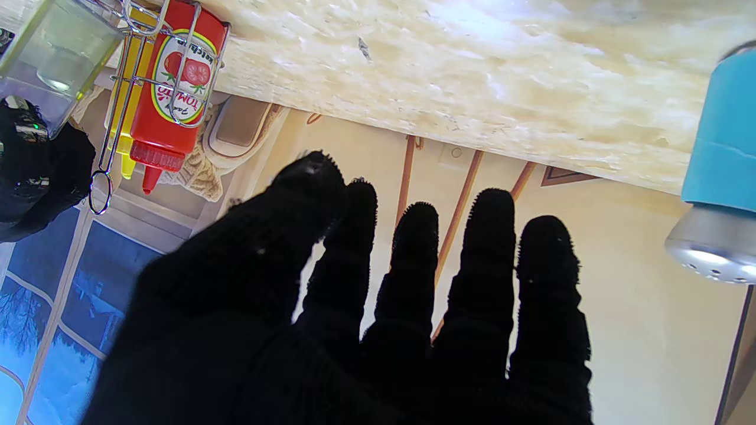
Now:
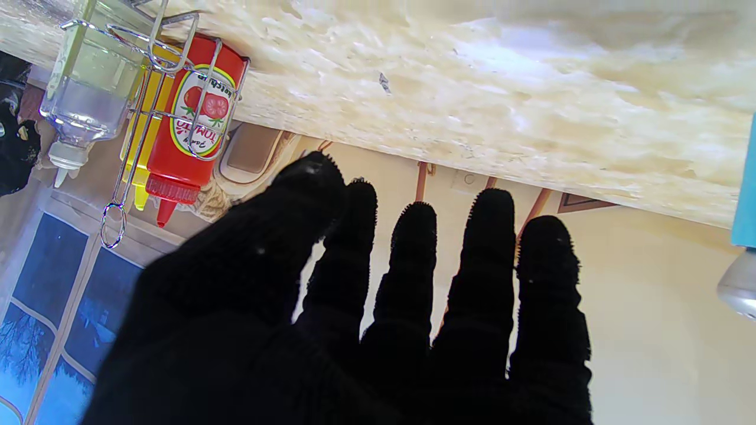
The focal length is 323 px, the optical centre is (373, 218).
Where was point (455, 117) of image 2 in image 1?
[436, 85]
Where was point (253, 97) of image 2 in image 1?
[239, 67]
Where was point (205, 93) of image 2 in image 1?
[186, 59]
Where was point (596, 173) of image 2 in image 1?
[576, 143]
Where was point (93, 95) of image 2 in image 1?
[71, 60]
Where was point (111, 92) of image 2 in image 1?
[87, 56]
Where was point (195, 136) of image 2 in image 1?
[176, 102]
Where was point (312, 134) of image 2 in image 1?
[300, 107]
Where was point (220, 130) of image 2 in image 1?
[202, 97]
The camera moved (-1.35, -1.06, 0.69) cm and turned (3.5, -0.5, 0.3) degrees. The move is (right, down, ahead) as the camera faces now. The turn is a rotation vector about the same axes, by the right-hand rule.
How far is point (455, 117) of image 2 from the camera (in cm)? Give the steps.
Match in image 1: (436, 85)
Lens distortion: small
Corrected for the turn = (436, 85) rotated by (-3.5, 0.5, -0.3) degrees = (437, 107)
Shift in x = 437 - 455 = -18 px
Pixels from centre = 437 - 373 = 64 px
Depth = (focal length * move right - pixels from centre * move ahead) / shift = (323 * (-1.35) - 64 * 0.69) / (-18) = (-436.05 - 44.16) / (-18) = -480.21 / (-18) = 26.7 cm
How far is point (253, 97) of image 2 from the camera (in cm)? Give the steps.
Match in image 1: (239, 67)
Lens distortion: small
Corrected for the turn = (239, 67) rotated by (-3.5, 0.5, -0.3) degrees = (245, 92)
Shift in x = 245 - 253 = -8 px, too small to triangulate
Estimated depth ~ 40.8 cm
